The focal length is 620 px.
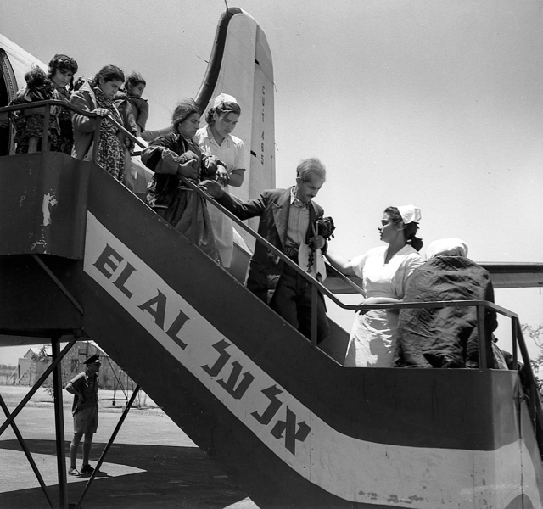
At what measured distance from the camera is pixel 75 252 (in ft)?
15.5

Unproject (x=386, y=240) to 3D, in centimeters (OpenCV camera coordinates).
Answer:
(83, -10, 450)

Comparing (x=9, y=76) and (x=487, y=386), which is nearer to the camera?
(x=487, y=386)

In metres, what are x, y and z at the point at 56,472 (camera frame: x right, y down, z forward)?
(-3.71, 3.77, 10.79)

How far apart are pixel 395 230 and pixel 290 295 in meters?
0.91

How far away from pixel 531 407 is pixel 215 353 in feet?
7.00

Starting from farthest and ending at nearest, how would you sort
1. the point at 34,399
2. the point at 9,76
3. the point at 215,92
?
the point at 34,399 → the point at 215,92 → the point at 9,76

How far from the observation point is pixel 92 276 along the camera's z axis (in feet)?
15.4

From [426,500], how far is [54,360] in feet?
11.8

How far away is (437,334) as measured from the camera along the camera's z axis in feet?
12.6

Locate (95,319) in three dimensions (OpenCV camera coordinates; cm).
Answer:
(-131, 48, 466)

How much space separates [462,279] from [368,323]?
0.70 metres

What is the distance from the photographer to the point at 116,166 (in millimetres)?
5375

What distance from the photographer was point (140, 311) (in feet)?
14.8

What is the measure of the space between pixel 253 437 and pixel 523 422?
68.3 inches

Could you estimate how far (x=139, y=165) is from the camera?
10.5 meters

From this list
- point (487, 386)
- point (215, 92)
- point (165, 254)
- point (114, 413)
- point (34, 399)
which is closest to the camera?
point (487, 386)

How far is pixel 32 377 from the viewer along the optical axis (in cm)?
6412

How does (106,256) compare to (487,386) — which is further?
(106,256)

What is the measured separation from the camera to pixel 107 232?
4.72 metres

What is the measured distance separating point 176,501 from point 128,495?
0.89 meters

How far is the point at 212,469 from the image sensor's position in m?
12.2

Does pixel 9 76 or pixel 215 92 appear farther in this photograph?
pixel 215 92
